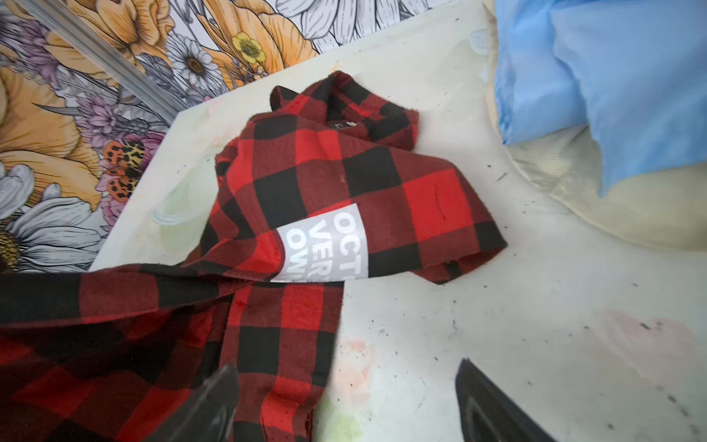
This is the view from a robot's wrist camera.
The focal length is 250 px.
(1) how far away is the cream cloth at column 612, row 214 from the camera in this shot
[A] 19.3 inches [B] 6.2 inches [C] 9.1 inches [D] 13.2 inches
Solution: B
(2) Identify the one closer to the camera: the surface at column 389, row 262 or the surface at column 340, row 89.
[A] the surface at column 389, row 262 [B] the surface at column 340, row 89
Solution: A
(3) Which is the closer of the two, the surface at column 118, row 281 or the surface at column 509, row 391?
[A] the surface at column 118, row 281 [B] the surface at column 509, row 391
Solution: B
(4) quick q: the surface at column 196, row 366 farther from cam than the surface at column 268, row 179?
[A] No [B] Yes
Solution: B
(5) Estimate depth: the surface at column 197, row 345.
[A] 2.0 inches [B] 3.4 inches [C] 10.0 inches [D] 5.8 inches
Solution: C
